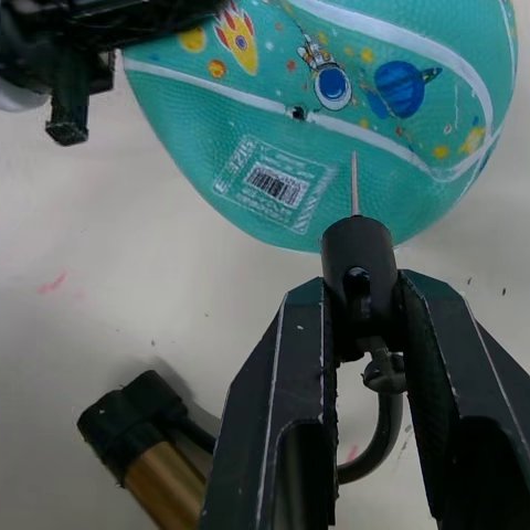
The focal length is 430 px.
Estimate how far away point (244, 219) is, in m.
0.200
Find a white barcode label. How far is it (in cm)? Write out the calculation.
Pixel: (288, 190)
Opposite edges: (250, 171), (303, 197)
Apparent span = sqrt((303 - 250)**2 + (197 - 171)**2) = 59 px
Real span ~ 2.7 cm
Depth = focal length * real span / apparent span = 430 * 2.7 / 59 = 19.7 cm
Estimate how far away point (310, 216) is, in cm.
18.5
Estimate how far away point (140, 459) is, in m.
0.209
